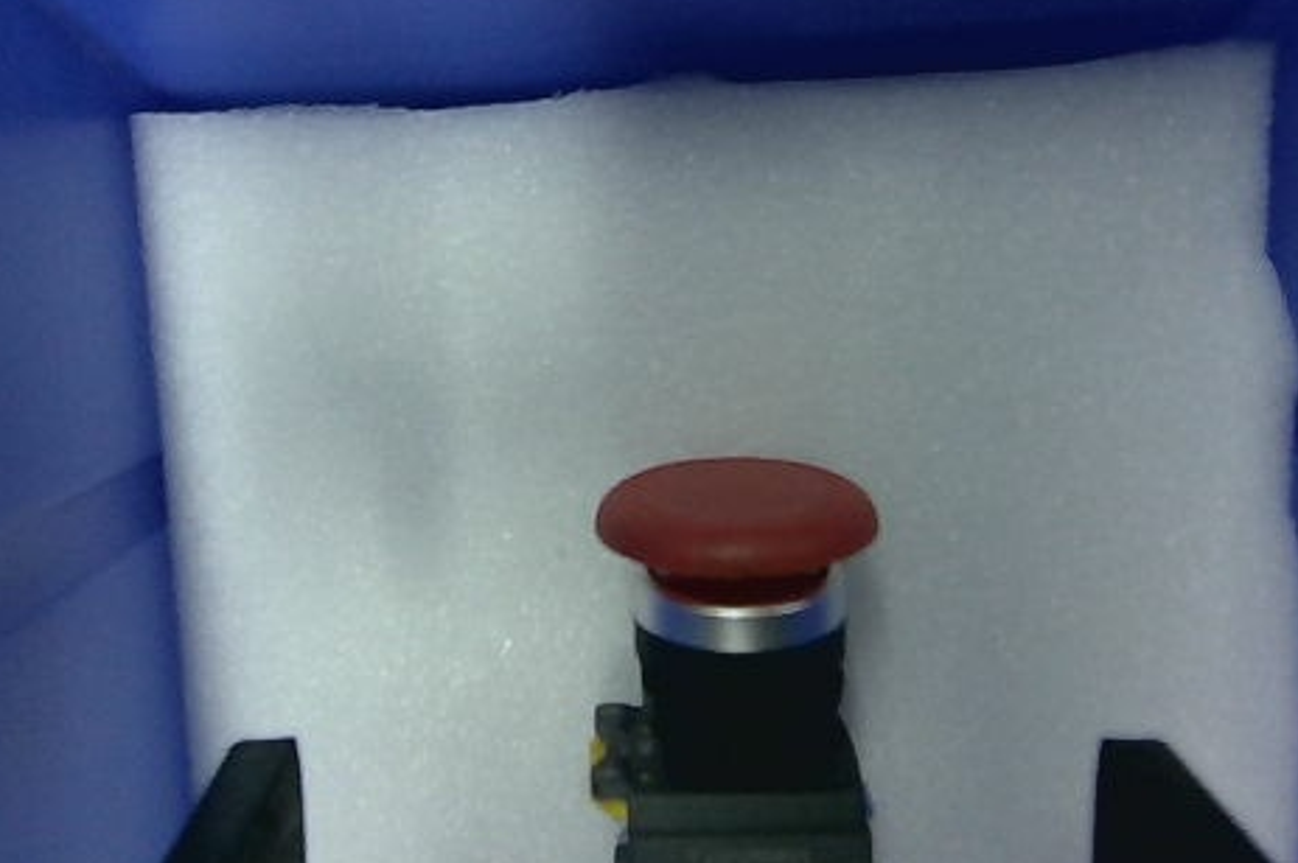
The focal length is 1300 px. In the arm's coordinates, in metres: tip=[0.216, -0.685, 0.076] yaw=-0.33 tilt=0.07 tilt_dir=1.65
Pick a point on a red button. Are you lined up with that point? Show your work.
Red button: at (710, 519)
Going straight down, the gripper lands at: (707, 725)
Offset right in the picture ≈ 0.001 m
Offset up in the picture ≈ 0.028 m
Picture right, in the arm's axes = (cos(yaw), sin(yaw)) = (cos(-0.33), sin(-0.33)) = (0.946, -0.324)
Picture up, in the arm's axes = (-sin(yaw), cos(yaw)) = (0.324, 0.946)
Move = offset right × picture right + offset up × picture up = 0.001 × (0.946, -0.324) + 0.028 × (0.324, 0.946) = (0.010, 0.026) m
Goal = tip + move = (0.216, -0.685) + (0.010, 0.026) = (0.226, -0.659) m
Length of the move = √(0.010² + 0.026²) = 0.028 m
Lined up (within 0.02 m)? 0.028 ≥ 0.02, so no
